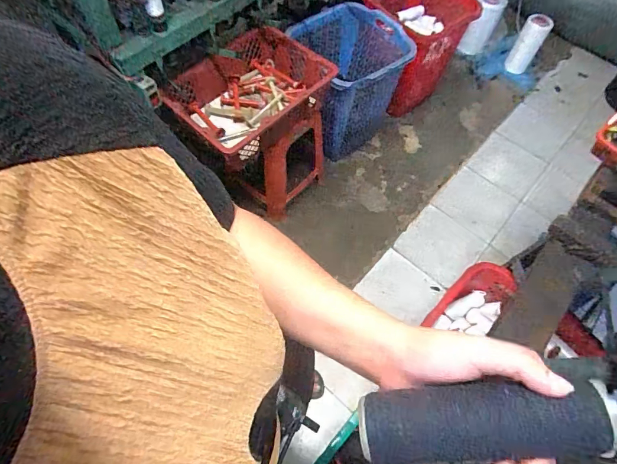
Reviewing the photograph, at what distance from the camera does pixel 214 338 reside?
254 mm

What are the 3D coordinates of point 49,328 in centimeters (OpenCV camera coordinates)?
(-12.3, 4.6, 18.5)

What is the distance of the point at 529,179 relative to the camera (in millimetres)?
1711

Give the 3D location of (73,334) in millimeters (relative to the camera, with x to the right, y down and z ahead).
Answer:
(-116, 51, 193)

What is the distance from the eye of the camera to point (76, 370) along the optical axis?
193 mm

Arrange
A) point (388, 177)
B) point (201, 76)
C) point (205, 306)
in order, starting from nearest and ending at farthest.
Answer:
1. point (205, 306)
2. point (201, 76)
3. point (388, 177)

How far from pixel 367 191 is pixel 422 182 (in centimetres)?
25.5

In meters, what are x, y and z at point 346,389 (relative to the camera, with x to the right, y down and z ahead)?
(0.125, 0.517, 1.288)

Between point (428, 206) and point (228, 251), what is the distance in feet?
4.976

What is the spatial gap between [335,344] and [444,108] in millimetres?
1822

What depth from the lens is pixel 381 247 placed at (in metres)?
1.582

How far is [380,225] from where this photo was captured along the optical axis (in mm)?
1625

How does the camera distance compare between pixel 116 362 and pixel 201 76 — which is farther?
pixel 201 76

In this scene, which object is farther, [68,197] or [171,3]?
[171,3]

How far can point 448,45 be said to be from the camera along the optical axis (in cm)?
162.8

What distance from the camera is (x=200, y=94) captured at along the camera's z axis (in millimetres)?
1233

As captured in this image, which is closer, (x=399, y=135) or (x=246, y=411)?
(x=246, y=411)

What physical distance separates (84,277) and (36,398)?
0.190 feet

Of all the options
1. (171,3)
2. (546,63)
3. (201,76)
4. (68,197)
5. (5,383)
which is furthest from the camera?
(546,63)

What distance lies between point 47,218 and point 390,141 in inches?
69.71

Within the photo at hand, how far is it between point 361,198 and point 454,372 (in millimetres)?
1433

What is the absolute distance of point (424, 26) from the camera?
1639mm

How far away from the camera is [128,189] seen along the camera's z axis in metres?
0.215
